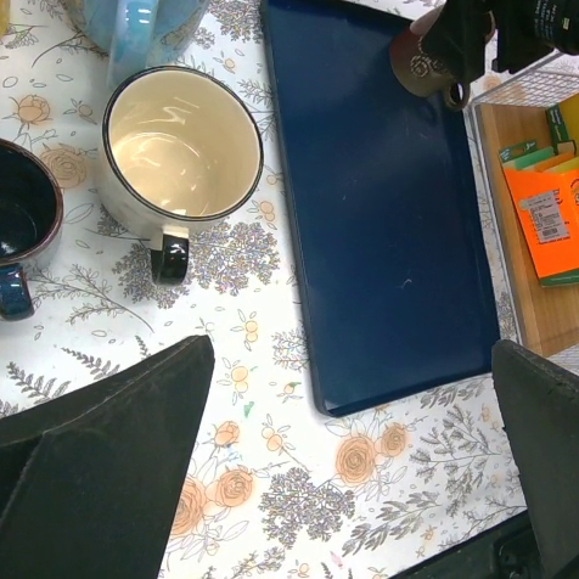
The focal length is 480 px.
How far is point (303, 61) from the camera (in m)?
0.413
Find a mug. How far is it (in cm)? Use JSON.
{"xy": [17, 192], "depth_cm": 27.1}
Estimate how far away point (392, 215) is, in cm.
44.9
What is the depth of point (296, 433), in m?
0.377
